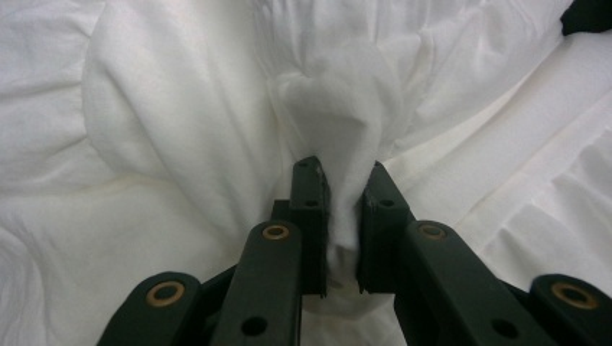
The 3D distance between the spot at pixel (52, 38) and the white cloth at (339, 136) comes to 14.1 cm.
The distance between the camera and the white cloth at (339, 136) comes out to 9.9 cm.
The distance of the spot at pixel (117, 225) from the spot at pixel (282, 38) is about 9.8 cm.
Of the two, the spot at pixel (427, 277) and the spot at pixel (309, 134), the farther is the spot at pixel (309, 134).
The z-distance from the camera to the spot at pixel (52, 38) is 14.1 cm.
Seen from the camera, the spot at pixel (394, 222) lies at a depth of 7.8 cm.
The distance between the camera and the spot at pixel (282, 38) comes out to 12.3 cm.
The z-distance from the camera to the spot at pixel (117, 225) is 12.1 cm.
